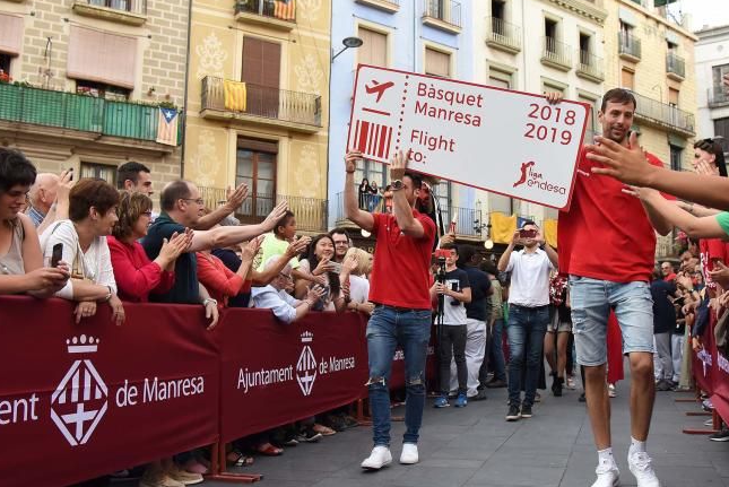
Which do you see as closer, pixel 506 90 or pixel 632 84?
pixel 506 90

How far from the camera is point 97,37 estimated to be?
20.4 meters

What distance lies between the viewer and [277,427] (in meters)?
6.19

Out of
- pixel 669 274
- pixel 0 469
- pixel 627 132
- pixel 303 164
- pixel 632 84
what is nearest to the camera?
pixel 0 469

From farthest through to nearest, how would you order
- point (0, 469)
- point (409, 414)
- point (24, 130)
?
point (24, 130) > point (409, 414) > point (0, 469)

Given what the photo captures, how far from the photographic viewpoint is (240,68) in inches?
890

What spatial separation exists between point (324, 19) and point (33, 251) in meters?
21.7

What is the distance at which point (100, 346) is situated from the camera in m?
4.05

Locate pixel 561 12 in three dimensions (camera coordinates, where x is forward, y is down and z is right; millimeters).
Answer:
(30928, -9780, 8348)

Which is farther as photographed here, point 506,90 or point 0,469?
point 506,90

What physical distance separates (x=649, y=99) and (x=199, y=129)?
2251cm

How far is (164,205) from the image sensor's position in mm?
5357

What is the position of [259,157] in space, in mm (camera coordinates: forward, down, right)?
(22954, -2661, -3235)

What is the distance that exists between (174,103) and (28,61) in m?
3.85

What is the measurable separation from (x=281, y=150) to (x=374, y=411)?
18381 millimetres

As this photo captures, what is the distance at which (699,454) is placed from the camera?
5.42 meters

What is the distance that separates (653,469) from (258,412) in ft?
9.33

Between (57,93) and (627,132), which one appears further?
(57,93)

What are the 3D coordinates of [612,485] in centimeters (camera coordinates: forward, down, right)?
(414, 136, 140)

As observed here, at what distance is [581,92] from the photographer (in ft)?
103

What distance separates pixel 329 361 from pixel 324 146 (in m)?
17.2

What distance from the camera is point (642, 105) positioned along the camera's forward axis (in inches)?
1333

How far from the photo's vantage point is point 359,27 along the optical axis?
82.0 ft
